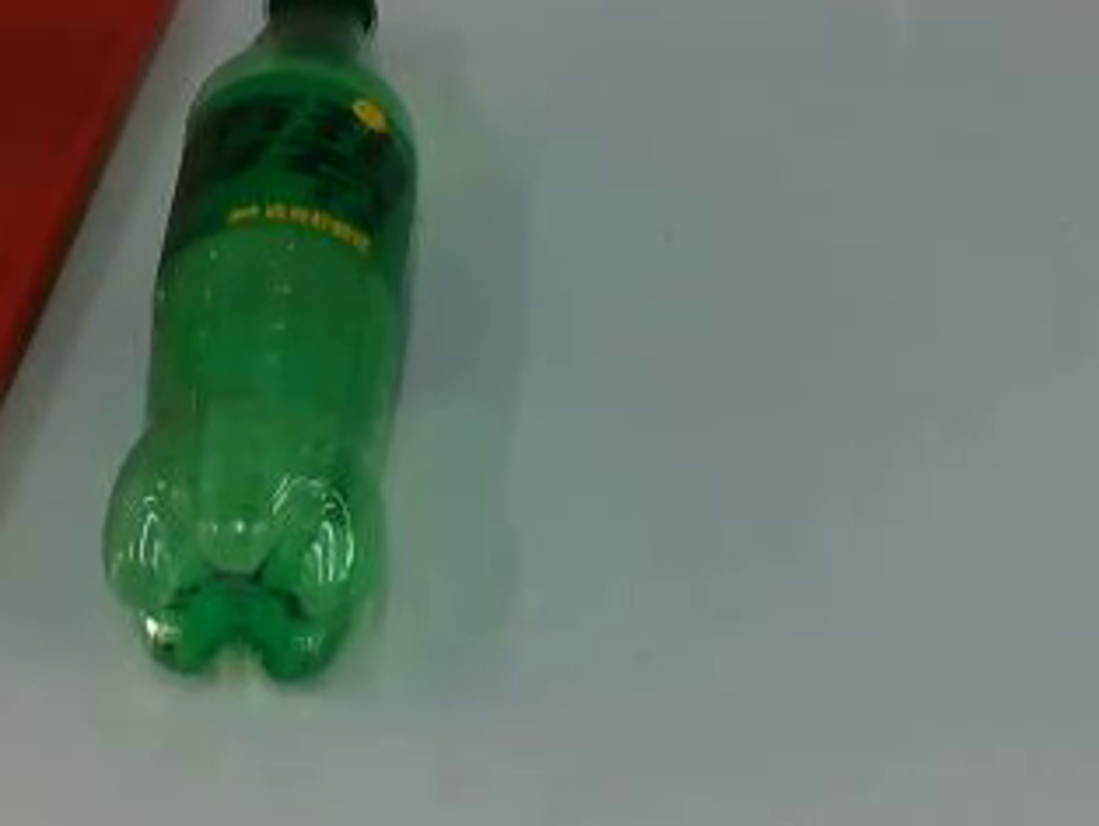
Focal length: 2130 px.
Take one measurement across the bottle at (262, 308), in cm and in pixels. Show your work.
Physical size ≈ 5.9 cm
Endpoints: (158, 299), (402, 321)
Apparent size = √((402 − 158)² + (321 − 299)²) = 245 px
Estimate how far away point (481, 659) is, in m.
0.49
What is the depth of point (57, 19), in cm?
64.9
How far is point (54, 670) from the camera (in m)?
0.49
